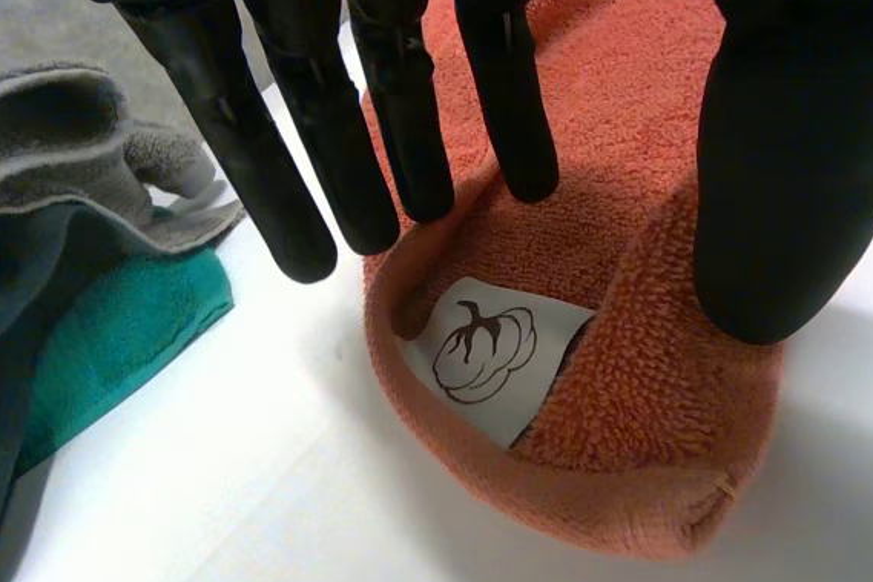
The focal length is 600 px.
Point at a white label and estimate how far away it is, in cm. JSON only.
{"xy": [491, 361], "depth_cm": 14.3}
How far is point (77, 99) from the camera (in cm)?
23.8
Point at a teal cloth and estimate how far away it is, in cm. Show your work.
Location: (137, 318)
Edge pixels: (30, 406), (213, 254)
Span in pixels = √((213 − 30)² + (406 − 254)²) = 238 px
True span ≈ 9.8 cm
Distance from the camera = focal length × true span ÷ span in pixels = 600 × 9.8 ÷ 238 = 24.7 cm
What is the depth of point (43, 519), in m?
0.207
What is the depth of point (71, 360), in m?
0.245
